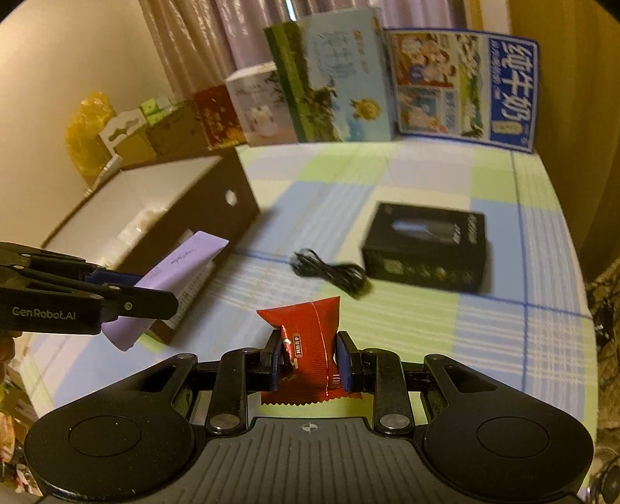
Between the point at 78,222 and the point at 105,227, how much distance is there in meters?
0.067

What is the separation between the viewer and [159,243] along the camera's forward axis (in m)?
0.276

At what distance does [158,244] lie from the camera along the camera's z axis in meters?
0.275

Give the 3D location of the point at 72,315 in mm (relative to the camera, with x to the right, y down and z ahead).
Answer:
(-108, 21, 98)

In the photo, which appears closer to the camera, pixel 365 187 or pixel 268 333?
pixel 268 333

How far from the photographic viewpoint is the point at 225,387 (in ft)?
0.235

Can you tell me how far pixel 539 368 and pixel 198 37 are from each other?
202.6 cm

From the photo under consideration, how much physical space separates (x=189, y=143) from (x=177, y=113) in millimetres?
174

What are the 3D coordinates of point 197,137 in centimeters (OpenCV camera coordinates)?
(-59.2, -69.3, 134.5)

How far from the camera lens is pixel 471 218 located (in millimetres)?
270

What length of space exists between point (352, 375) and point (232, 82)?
2.076 feet

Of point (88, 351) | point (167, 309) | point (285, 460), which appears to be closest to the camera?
point (285, 460)

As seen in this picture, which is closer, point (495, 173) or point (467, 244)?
point (467, 244)

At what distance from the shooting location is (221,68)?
133.6 centimetres

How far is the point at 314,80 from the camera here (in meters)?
0.464

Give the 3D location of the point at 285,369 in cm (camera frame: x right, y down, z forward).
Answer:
(-1.0, 4.4, 12.0)

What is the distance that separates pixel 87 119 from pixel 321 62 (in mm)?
1454

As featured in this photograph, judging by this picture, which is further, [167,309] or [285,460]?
[167,309]

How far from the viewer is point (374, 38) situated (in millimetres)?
362

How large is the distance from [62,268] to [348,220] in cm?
33.0

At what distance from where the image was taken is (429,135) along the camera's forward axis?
49.5 centimetres

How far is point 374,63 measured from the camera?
399 millimetres

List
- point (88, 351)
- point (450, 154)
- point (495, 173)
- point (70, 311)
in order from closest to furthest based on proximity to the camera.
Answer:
point (70, 311), point (88, 351), point (495, 173), point (450, 154)
